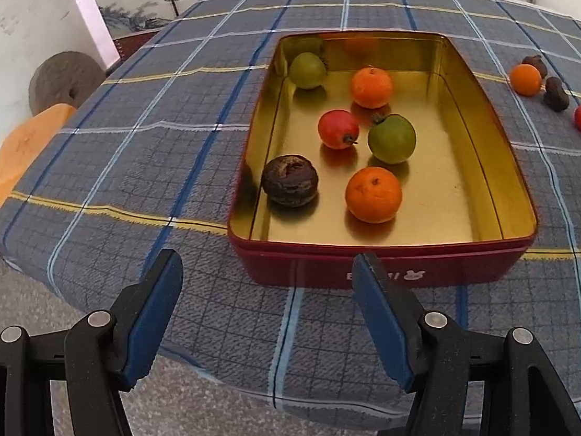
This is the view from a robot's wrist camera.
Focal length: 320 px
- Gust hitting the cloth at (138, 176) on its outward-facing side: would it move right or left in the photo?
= right
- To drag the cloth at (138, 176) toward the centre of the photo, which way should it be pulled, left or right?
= right
